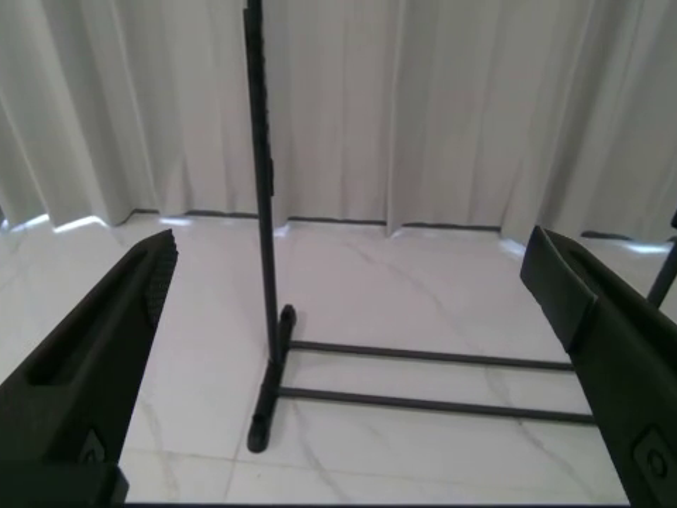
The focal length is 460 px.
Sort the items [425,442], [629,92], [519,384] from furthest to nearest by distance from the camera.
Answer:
[629,92]
[519,384]
[425,442]

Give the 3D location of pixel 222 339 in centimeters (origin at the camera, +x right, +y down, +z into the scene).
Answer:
(-29.0, 21.4, 113.3)

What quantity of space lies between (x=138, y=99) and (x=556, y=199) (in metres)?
1.363

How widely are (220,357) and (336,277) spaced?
0.430 m

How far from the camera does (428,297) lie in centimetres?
130.2

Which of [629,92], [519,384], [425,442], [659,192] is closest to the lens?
[425,442]

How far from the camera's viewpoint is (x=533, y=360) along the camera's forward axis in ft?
3.663

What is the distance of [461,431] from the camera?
94.3 cm

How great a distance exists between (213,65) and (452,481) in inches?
48.98

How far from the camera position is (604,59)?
1.259 m

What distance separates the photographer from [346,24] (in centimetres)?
128.2

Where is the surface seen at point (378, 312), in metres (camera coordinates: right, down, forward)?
(0.108, 0.158, 1.238)

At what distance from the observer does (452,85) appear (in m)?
1.359

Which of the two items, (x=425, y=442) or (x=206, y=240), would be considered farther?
(x=206, y=240)

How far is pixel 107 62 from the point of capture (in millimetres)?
1358

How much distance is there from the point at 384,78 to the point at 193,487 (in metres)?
1.151

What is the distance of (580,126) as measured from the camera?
135.9 cm

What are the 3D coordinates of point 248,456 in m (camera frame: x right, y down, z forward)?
(-0.173, 0.392, 0.876)

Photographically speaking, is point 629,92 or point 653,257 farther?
point 653,257

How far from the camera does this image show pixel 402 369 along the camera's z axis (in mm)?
1077

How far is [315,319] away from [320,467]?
0.415 m

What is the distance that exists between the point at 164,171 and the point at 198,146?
0.157m
